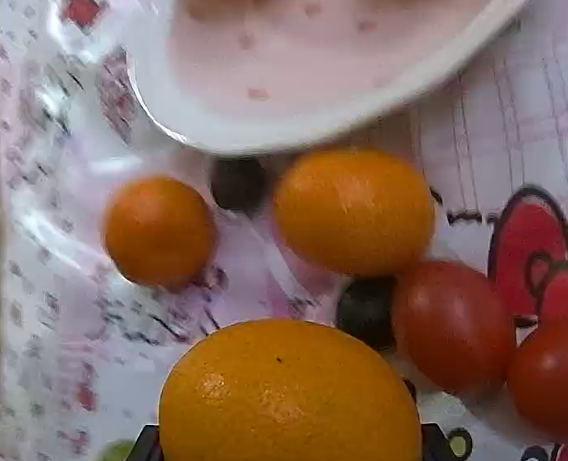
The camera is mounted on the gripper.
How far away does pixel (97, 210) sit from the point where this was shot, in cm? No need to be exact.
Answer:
about 24 cm
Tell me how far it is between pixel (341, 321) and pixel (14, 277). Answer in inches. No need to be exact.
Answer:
about 8 in
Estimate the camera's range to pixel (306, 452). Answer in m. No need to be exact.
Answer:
about 0.08 m
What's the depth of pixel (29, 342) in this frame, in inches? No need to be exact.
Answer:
about 10 in
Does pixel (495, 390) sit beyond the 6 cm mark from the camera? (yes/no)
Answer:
yes
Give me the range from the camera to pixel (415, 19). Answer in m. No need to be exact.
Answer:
about 0.16 m
